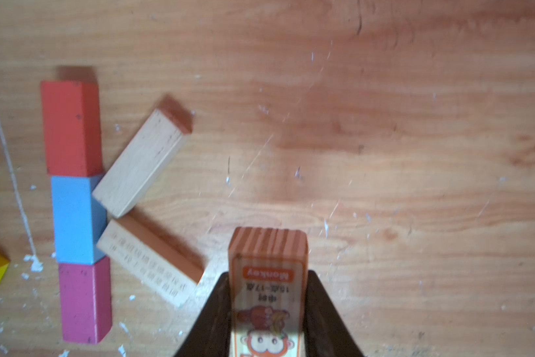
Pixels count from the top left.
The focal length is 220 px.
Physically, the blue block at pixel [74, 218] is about 60 mm in length.
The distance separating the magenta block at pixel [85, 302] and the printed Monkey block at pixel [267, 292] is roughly 170 mm.
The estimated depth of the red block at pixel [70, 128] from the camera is 152 mm.
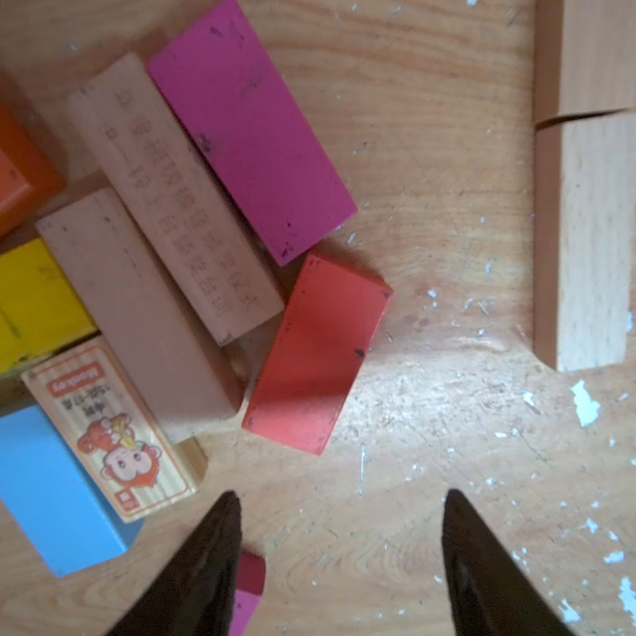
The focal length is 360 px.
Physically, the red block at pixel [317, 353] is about 61 mm in length.
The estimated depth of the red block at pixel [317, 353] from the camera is 115 mm.
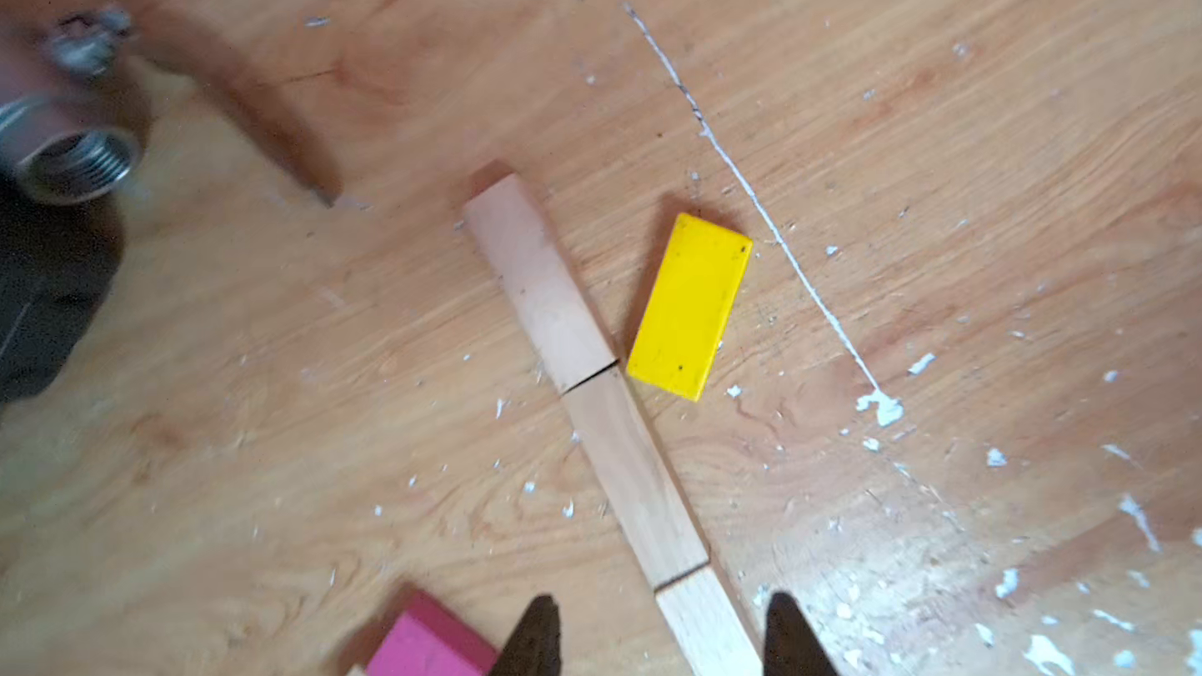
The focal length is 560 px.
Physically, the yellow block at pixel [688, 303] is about 59 mm in length.
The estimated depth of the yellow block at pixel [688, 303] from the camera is 204 mm.
